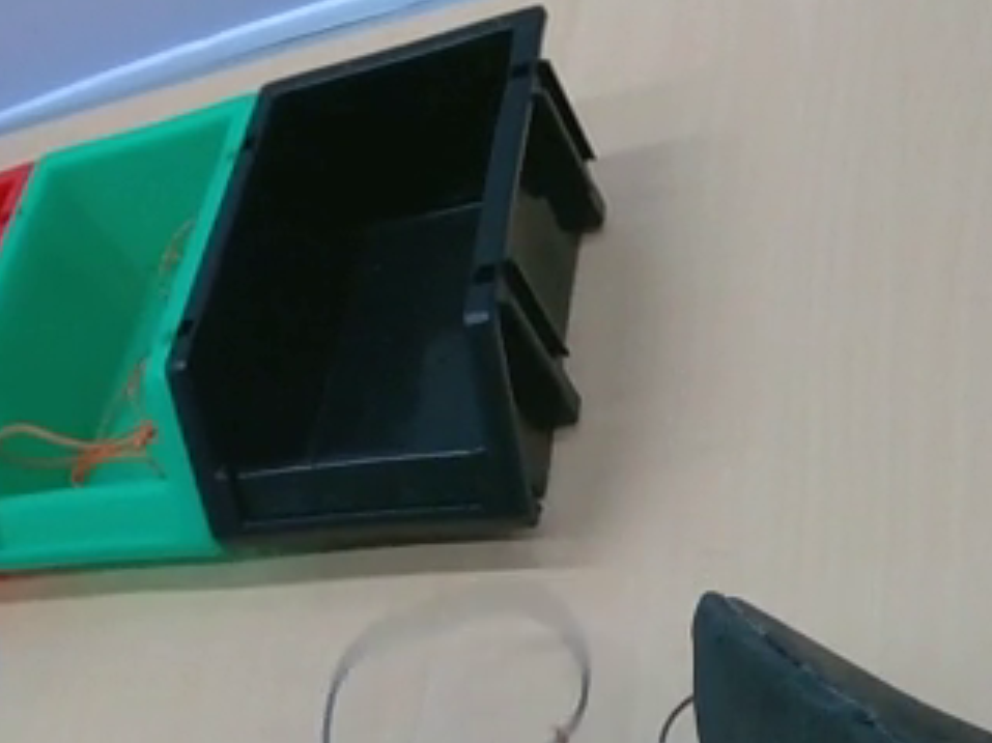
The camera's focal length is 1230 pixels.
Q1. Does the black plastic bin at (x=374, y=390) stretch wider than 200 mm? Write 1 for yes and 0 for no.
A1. 0

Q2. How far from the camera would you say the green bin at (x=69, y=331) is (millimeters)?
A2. 536 mm

